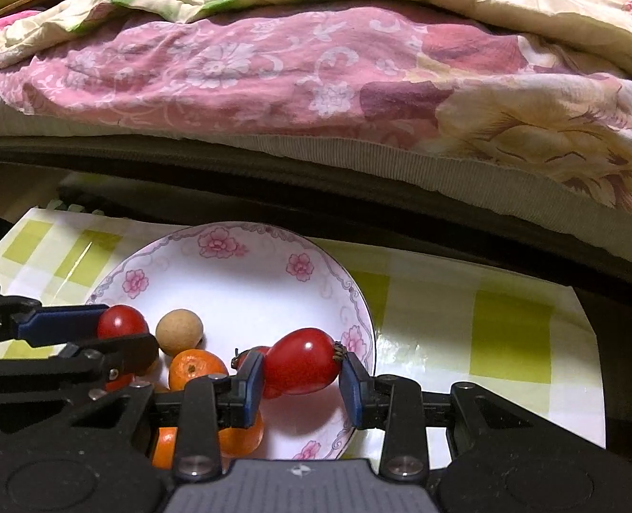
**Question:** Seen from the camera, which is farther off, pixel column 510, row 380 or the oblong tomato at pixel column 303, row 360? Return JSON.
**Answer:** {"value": "pixel column 510, row 380"}

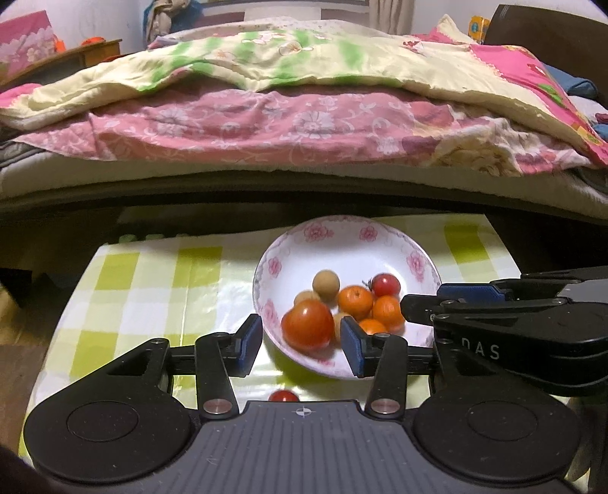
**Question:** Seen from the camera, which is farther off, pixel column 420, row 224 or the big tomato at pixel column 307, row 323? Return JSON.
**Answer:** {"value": "pixel column 420, row 224"}

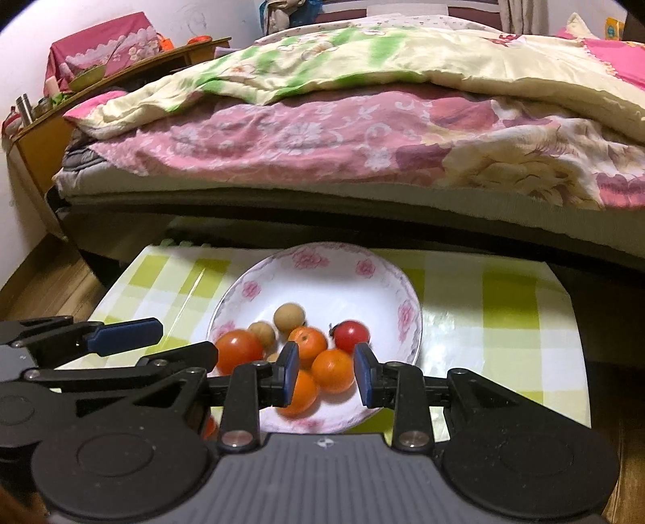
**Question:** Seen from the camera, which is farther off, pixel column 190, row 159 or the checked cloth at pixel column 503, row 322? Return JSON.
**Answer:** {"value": "pixel column 190, row 159"}

